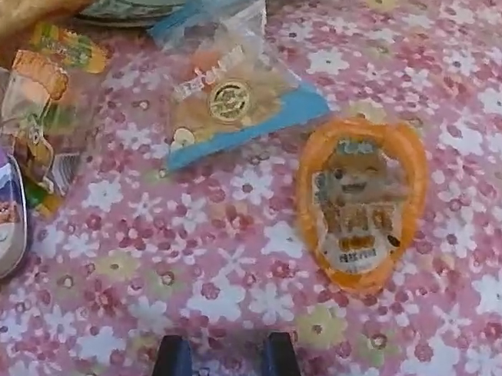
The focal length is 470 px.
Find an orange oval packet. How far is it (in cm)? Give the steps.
Pixel: (362, 179)
Opposite edges: (344, 288), (371, 121)
Span in the image = √((371 − 344)² + (288 − 121)²) = 169 px
Actual span ≈ 4.6 cm
Distance from the camera = focal length × actual span / span in the image = 470 × 4.6 / 169 = 12.8 cm
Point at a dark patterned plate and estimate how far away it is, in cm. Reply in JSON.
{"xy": [135, 1], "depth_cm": 19.7}
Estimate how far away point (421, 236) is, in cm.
12.4
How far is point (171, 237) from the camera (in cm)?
13.7
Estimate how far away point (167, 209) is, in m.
0.142
